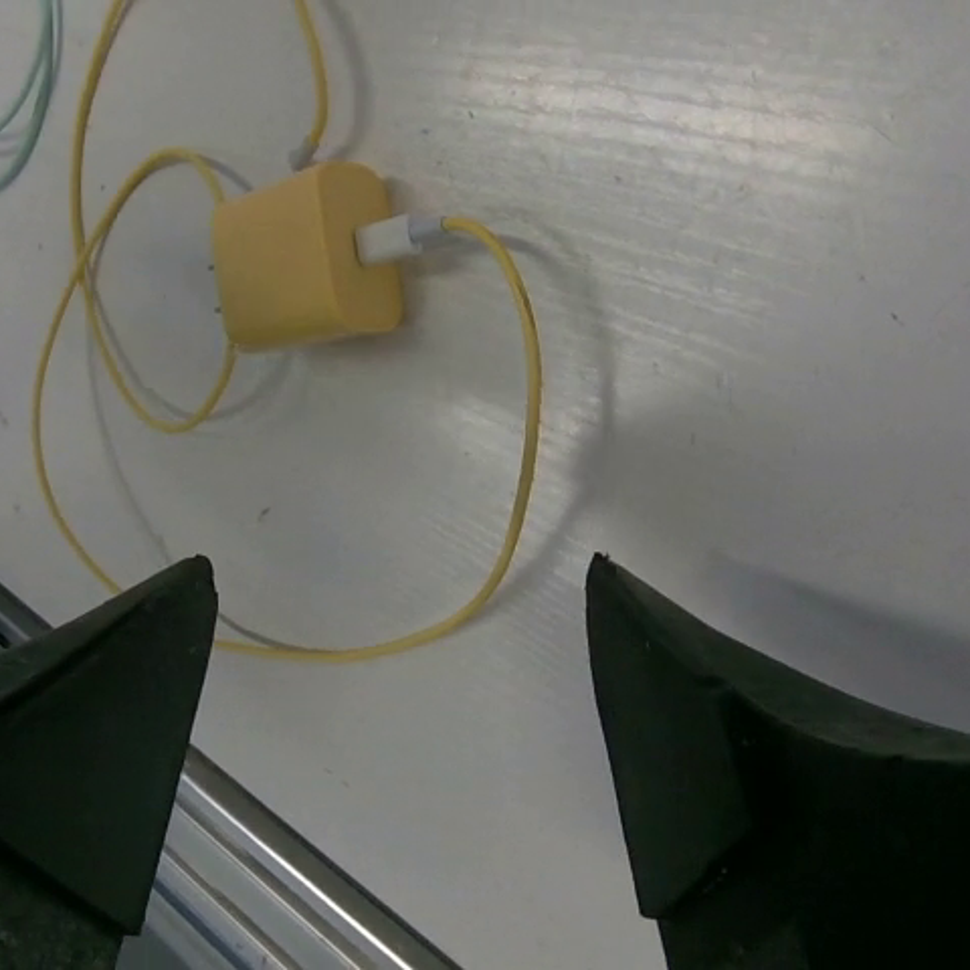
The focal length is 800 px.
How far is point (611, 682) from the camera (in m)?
0.128
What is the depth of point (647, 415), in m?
0.180
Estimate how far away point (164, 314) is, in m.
0.272
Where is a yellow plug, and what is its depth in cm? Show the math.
Location: (294, 281)
Edge pixels: (293, 176), (318, 339)
Apparent size = √((318 − 293)² + (339 − 176)²) = 165 px
Real size ≈ 4.0 cm
Distance from the camera = focal length × real size ÷ apparent size = 800 × 4.0 ÷ 165 = 19.4 cm
